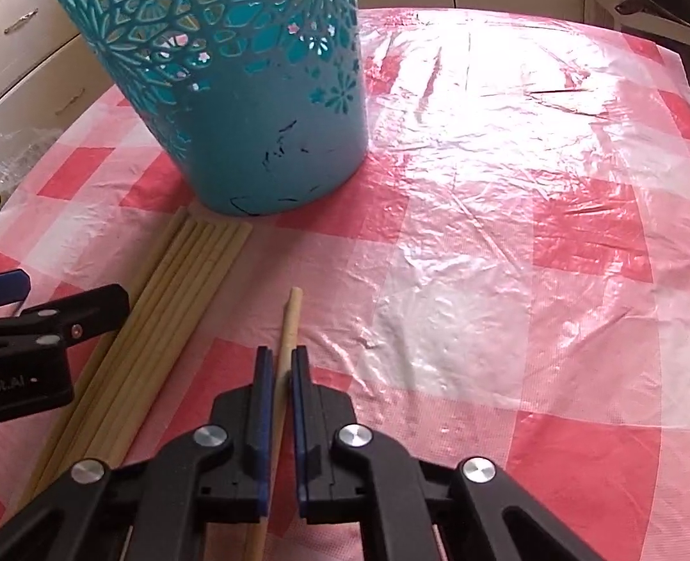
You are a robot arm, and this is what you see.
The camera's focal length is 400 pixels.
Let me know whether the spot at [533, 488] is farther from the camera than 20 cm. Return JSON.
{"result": false}

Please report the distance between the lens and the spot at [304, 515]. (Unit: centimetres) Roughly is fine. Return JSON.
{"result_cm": 7}

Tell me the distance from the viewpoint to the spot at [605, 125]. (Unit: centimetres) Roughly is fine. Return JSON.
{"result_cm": 18}

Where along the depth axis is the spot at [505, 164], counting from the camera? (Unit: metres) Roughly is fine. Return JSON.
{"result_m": 0.17}

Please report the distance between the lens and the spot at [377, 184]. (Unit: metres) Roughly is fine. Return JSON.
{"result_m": 0.18}

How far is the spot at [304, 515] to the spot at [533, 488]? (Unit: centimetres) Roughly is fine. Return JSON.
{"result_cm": 7}

